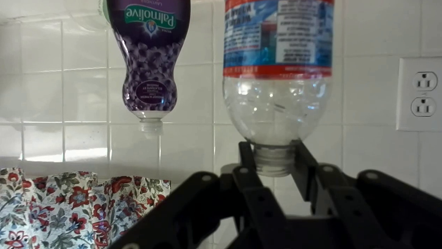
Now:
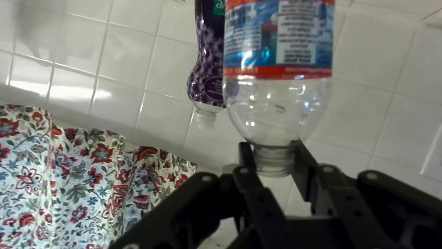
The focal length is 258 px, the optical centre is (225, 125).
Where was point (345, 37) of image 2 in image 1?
hidden
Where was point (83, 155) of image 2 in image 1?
[60, 202]
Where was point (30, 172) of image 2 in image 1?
[17, 236]
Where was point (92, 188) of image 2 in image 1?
[78, 235]
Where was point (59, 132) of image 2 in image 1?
[29, 184]
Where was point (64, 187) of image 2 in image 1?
[47, 240]
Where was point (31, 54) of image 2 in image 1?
[1, 119]
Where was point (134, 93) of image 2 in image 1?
[101, 129]
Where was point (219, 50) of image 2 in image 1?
[141, 55]
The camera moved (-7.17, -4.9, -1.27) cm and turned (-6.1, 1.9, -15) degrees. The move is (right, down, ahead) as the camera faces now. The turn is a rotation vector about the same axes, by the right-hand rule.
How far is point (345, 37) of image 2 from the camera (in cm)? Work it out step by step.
Match in image 1: hidden, so can't triangulate
Depth by eye ≈ 42.7 cm
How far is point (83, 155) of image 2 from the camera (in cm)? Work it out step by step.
Match in image 1: (60, 202)
Lens distortion: small
Without the rotation = (60, 202) rotated by (6.1, -1.9, 15) degrees = (40, 128)
Disparity in x = 40 - 83 = -43 px
Pixels from centre = 40 - 225 = -185 px
Depth = (focal length · move right - pixels from centre · move ahead) / disparity = (258 · (-7.17) - (-185) · (-1.27)) / (-43) = (-1849.86 - 234.95) / (-43) = -2084.81 / (-43) = 48.5 cm
